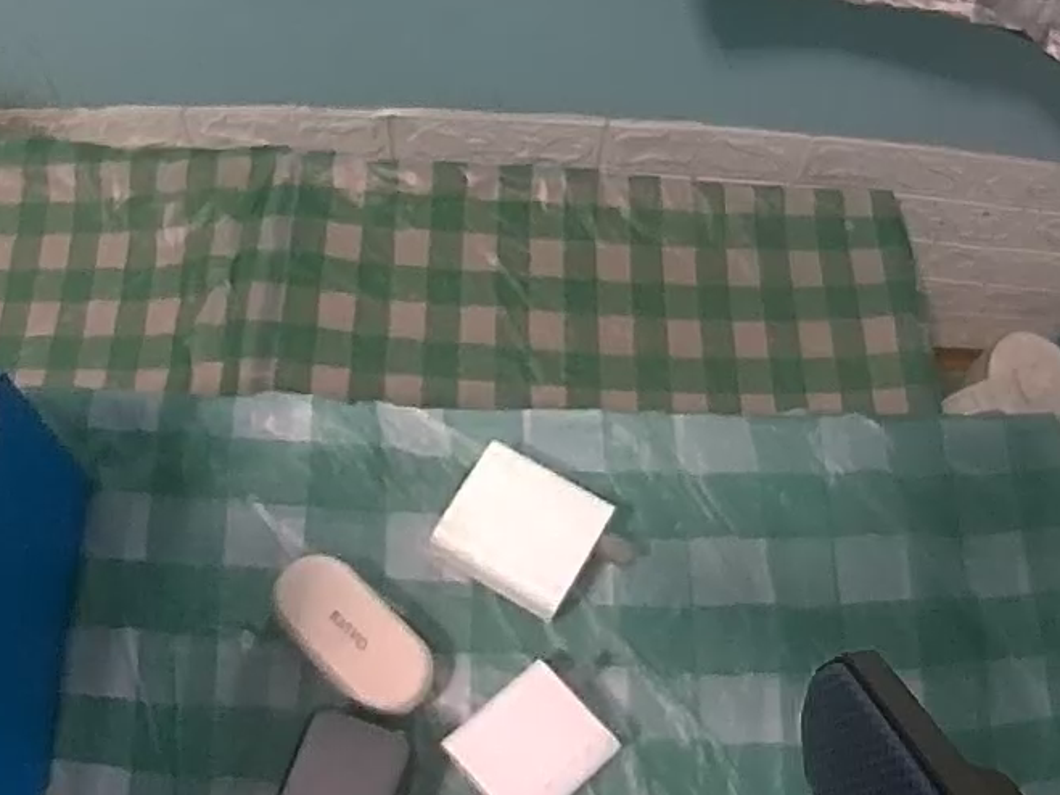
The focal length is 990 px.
(1) Which thirds line would the white oval case seen at (354, 631) have to cross the centre of the frame to reach: right or left?
Solution: right
(2) If this photo were placed immediately to the right of another photo, would the green checked cloth seen at (834, 564) be closer to the join than to this photo's outer edge?
Solution: no
